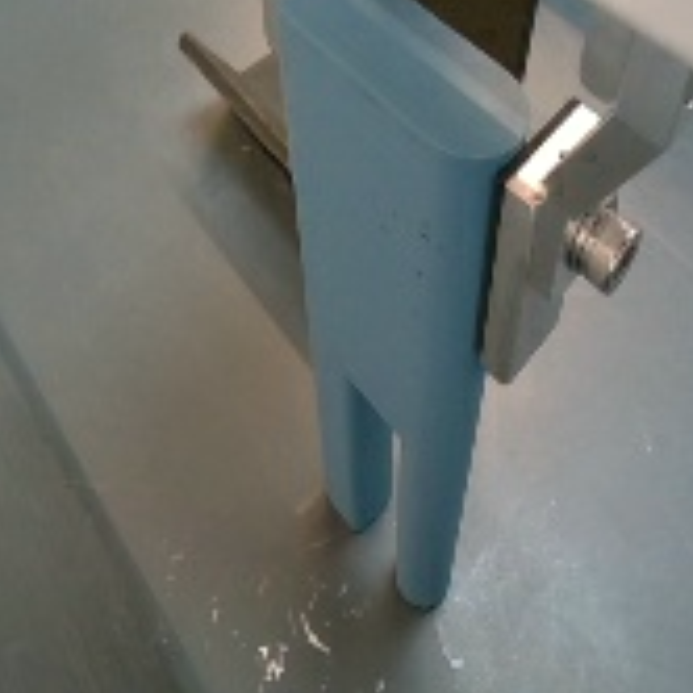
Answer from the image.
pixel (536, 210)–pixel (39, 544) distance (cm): 17.7
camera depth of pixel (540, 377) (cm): 26.4
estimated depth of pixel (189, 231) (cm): 30.2
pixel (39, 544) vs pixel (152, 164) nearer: pixel (39, 544)
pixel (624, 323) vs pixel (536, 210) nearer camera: pixel (536, 210)
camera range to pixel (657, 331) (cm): 27.2
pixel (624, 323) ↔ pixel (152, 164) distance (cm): 22.6
